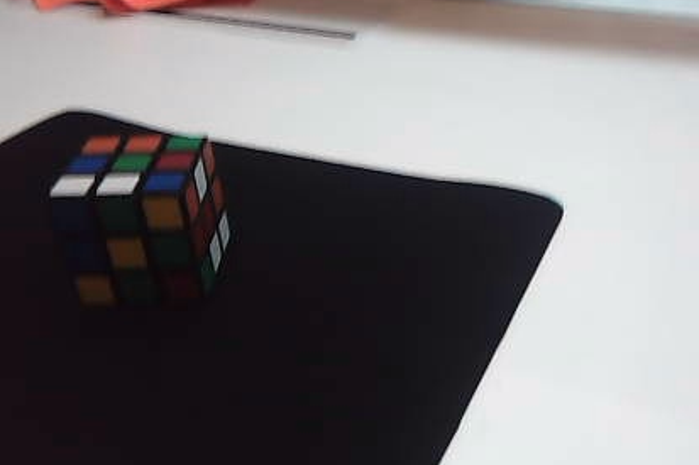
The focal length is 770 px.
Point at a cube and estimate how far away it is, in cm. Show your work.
Pixel: (139, 218)
Edges: (52, 222), (225, 215)
Size in the image = √((225 − 52)² + (222 − 215)²) = 173 px
Physical size ≈ 7.8 cm
Distance from the camera = focal length × physical size / size in the image = 770 × 7.8 / 173 = 34.7 cm
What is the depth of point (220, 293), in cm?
36.1
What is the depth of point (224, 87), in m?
0.579
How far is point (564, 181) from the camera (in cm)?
44.7
